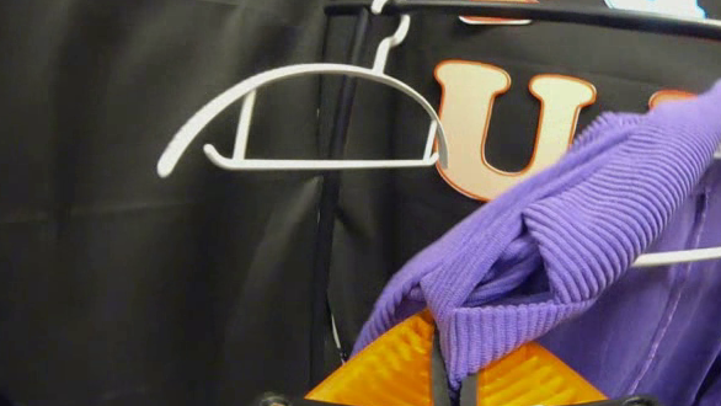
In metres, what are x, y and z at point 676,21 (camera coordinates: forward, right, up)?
(0.189, 0.227, 0.143)

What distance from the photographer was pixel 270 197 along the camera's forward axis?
3.048 feet

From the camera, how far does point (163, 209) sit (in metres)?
0.668

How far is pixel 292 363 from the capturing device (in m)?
1.086

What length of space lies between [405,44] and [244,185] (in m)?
0.515

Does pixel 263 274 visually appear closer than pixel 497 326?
No

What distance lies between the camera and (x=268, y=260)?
958 millimetres

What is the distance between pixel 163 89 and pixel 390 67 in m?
0.517

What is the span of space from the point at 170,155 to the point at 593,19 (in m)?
0.327

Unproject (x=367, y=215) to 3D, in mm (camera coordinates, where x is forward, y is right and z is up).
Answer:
(1017, 16, -38)

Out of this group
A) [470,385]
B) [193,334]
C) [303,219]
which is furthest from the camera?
[303,219]

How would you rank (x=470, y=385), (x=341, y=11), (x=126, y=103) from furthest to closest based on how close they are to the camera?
(x=126, y=103) → (x=341, y=11) → (x=470, y=385)

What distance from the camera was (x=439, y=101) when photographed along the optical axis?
81.3 centimetres

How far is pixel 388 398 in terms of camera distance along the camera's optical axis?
3.54 inches

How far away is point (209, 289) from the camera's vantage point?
80.4 centimetres

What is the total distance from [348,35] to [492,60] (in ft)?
1.256

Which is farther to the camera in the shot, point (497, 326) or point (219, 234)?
point (219, 234)

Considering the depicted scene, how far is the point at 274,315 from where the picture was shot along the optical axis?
1002mm

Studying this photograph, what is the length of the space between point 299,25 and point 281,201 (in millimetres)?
481

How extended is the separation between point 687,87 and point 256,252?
3.421ft

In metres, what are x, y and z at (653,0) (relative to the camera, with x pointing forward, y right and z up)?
(0.557, 0.615, 0.473)

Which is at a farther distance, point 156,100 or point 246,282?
point 246,282

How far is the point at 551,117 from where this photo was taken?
700mm
